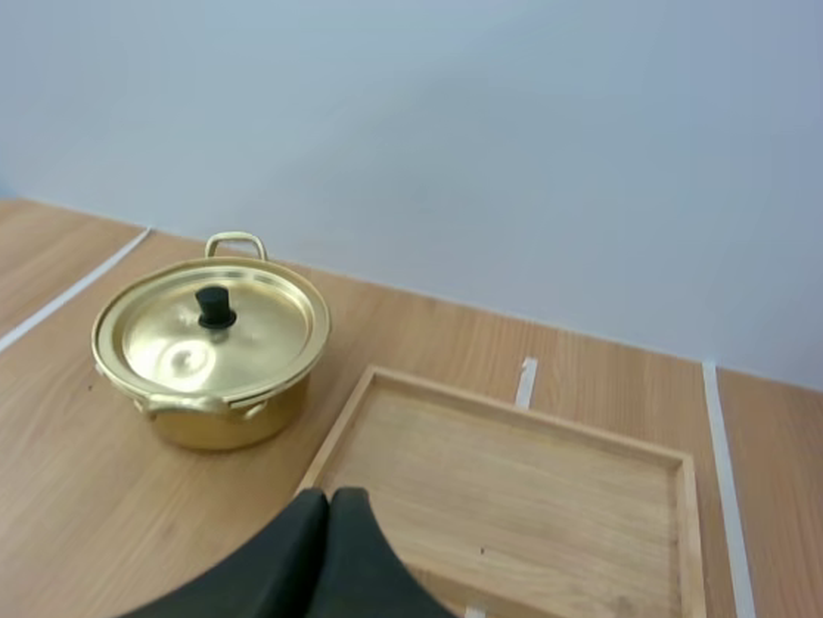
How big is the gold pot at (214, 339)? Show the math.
Actual size ~ 16.4 cm
Edges: (153, 274), (293, 418)
Size in the image = sqrt((293 - 153)**2 + (418 - 274)**2) = 201 px
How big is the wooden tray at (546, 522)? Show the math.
Actual size ~ 25.8 cm
Edges: (323, 444), (701, 572)
Size in the image = sqrt((701 - 323)**2 + (572 - 444)**2) = 399 px
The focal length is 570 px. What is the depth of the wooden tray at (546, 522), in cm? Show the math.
Depth = focal length * actual size / size in the image = 570 * 25.8 / 399 = 36.9 cm
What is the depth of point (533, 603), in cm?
33.1
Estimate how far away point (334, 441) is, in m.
0.41
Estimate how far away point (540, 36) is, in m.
0.42
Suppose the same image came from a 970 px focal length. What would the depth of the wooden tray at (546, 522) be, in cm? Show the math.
Depth = focal length * actual size / size in the image = 970 * 25.8 / 399 = 62.7 cm
